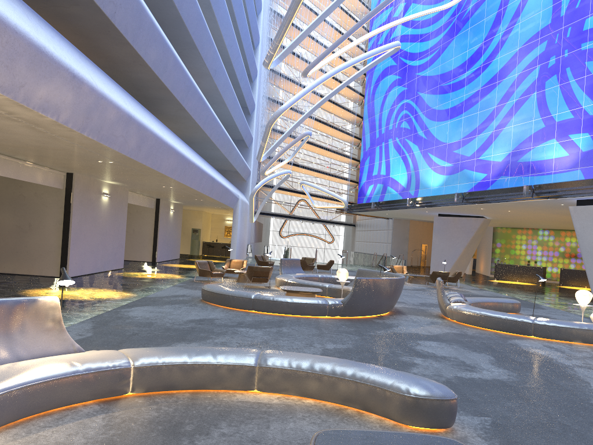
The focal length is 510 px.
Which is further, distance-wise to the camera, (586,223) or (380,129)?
(380,129)

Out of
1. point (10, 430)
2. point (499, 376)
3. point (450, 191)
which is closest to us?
point (10, 430)

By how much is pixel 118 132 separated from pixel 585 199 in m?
18.7

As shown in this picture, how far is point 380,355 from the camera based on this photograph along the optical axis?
27.2 feet

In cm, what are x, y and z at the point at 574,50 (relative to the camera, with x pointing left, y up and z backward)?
(-1190, 811, -2199)

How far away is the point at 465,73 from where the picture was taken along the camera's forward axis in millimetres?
29369

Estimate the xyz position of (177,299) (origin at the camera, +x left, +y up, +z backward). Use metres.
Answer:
(3.08, -1.55, -13.28)

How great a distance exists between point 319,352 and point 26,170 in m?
10.8

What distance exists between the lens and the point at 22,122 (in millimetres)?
8785

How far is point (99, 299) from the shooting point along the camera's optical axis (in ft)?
41.0

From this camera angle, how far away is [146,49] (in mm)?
12676

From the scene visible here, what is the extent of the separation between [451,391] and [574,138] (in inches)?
799

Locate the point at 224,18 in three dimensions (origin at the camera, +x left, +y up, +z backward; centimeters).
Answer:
(326, 1009, -2342)

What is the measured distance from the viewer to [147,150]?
43.1 feet

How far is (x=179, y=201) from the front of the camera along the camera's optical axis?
1144 inches

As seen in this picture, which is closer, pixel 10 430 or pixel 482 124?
pixel 10 430

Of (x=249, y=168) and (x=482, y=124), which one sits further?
(x=249, y=168)

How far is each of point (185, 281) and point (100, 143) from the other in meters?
8.33

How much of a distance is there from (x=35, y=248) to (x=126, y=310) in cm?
759

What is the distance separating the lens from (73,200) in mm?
16787

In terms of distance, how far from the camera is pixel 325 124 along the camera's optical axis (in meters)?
54.5

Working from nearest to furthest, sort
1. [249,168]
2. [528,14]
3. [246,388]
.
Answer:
[246,388] < [528,14] < [249,168]

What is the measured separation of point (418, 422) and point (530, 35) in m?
24.9
